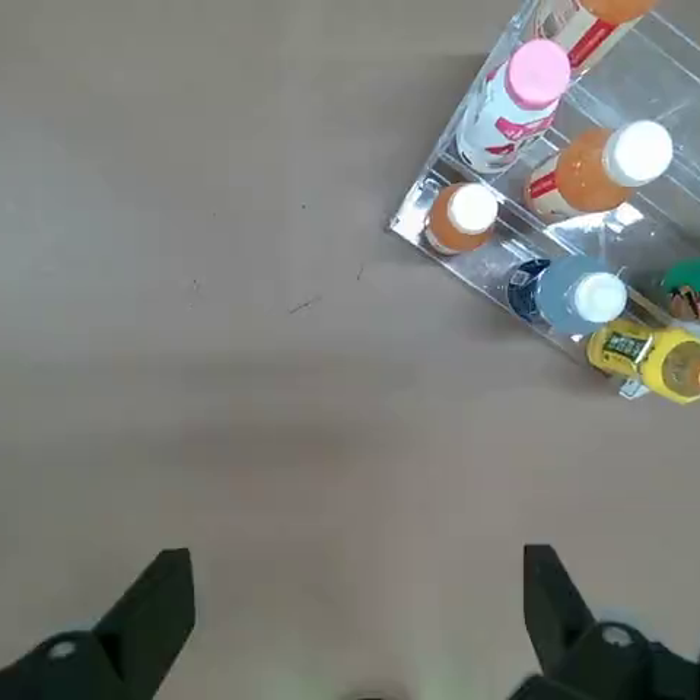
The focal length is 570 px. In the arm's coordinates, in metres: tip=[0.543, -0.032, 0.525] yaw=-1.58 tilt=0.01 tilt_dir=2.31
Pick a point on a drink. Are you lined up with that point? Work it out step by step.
Drink: at (598, 171)
Where the gripper would land: (391, 345)
Error right in the image ≈ 0.148 m
Error up in the image ≈ 0.148 m
Image right, in the arm's axes = (cos(yaw), sin(yaw)) = (cos(-1.58), sin(-1.58)) = (-0.009, -1.000)
Image up, in the arm's axes = (-sin(yaw), cos(yaw)) = (1.000, -0.009)
Move = error right × image right + error up × image up = 0.148 × (-0.009, -1.000) + 0.148 × (1.000, -0.009) = (0.147, -0.149) m
Target = tip + move = (0.543, -0.032) + (0.147, -0.149) = (0.690, -0.181) m
Length of the move = √(0.147² + (-0.149)²) = 0.209 m
Lined up (within 0.02 m)? 0.209 ≥ 0.02, so no
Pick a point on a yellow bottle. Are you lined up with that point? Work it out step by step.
Yellow bottle: at (678, 365)
Where the gripper would land: (391, 345)
Error right in the image ≈ 0.252 m
Error up in the image ≈ 0.001 m
Image right, in the arm's axes = (cos(yaw), sin(yaw)) = (cos(-1.58), sin(-1.58)) = (-0.009, -1.000)
Image up, in the arm's axes = (-sin(yaw), cos(yaw)) = (1.000, -0.009)
Move = error right × image right + error up × image up = 0.252 × (-0.009, -1.000) + 0.001 × (1.000, -0.009) = (-0.001, -0.252) m
Target = tip + move = (0.543, -0.032) + (-0.001, -0.252) = (0.542, -0.284) m
Length of the move = √((-0.001)² + (-0.252)²) = 0.252 m
Lined up (within 0.02 m)? 0.252 ≥ 0.02, so no
